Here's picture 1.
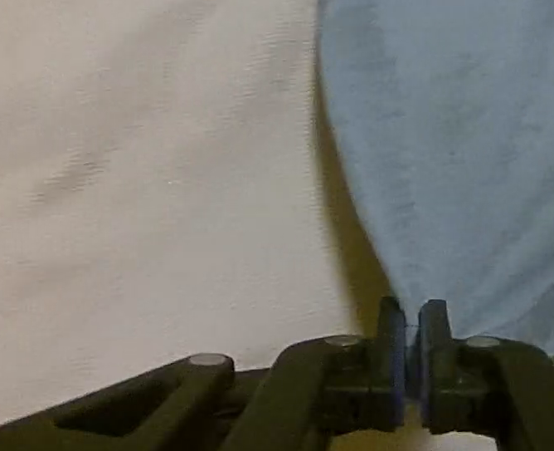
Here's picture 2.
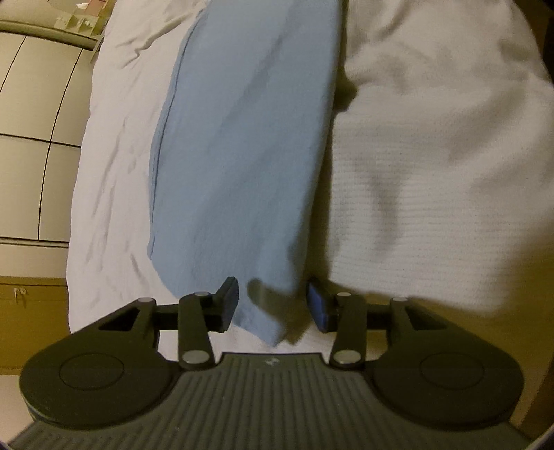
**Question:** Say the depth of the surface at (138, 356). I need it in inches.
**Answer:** 2.2

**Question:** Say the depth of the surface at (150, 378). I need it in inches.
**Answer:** 2.0

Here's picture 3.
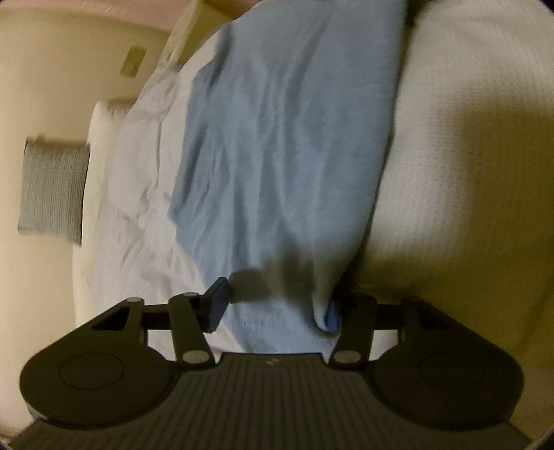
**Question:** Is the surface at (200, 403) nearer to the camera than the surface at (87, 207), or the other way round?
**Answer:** surface at (200, 403)

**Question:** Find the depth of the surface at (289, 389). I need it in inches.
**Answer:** 2.0

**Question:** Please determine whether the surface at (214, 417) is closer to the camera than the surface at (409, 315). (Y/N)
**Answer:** Y.

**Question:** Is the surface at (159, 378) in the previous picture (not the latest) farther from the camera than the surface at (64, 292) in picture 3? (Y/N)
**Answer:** N.

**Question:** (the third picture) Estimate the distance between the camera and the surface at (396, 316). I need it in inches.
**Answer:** 3.2

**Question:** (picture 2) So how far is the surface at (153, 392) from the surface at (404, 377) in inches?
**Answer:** 2.4

